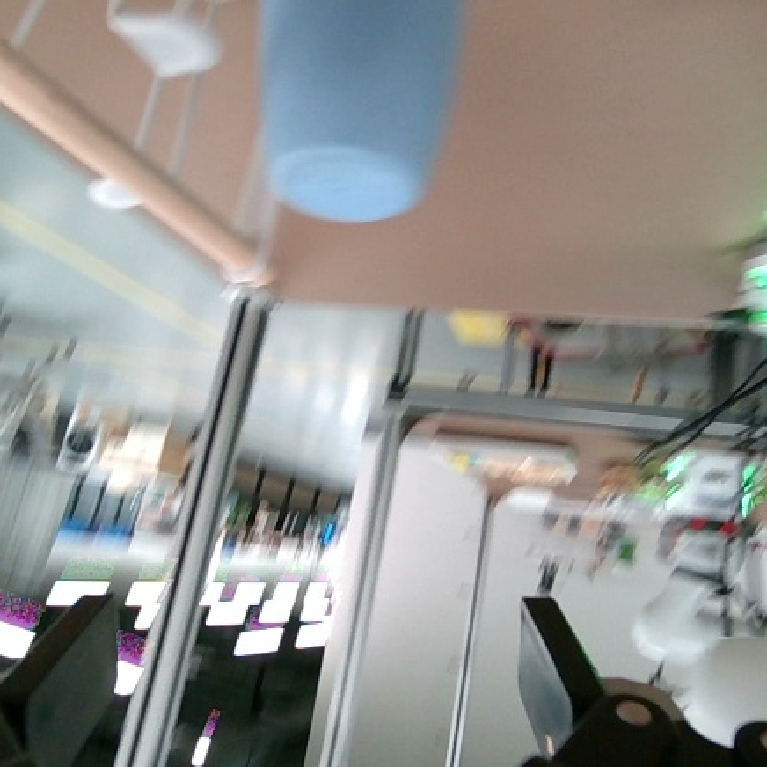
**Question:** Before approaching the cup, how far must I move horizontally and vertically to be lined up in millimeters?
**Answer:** right: 7, up: 151

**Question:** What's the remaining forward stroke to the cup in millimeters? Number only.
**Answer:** 74

